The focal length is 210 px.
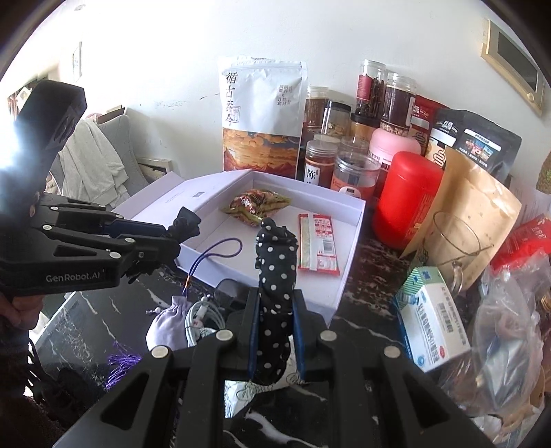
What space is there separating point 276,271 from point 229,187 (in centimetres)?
26.1

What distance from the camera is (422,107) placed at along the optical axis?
315mm

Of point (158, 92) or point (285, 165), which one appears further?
point (158, 92)

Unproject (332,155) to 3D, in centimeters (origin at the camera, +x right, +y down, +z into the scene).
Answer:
(10.7, -15.0, 35.5)

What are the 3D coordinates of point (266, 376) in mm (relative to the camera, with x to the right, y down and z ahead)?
(-4, 74, 96)

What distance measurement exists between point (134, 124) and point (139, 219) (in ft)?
2.70

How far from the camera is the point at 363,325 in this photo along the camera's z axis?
0.23m

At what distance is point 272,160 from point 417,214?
27.5 cm

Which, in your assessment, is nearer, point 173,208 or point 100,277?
point 100,277

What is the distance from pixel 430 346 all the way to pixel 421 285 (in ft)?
0.23

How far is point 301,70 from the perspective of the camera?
26.5 cm

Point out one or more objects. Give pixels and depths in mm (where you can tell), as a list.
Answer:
- white cable (198, 321)
- lilac pouch (169, 324): 187 mm

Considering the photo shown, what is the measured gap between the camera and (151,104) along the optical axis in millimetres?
684

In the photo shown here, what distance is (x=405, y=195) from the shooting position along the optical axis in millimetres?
269

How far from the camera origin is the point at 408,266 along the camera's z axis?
297 millimetres

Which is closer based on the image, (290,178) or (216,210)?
(216,210)

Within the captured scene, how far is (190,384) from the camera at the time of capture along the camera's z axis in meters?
0.05

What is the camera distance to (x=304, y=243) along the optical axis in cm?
31.6
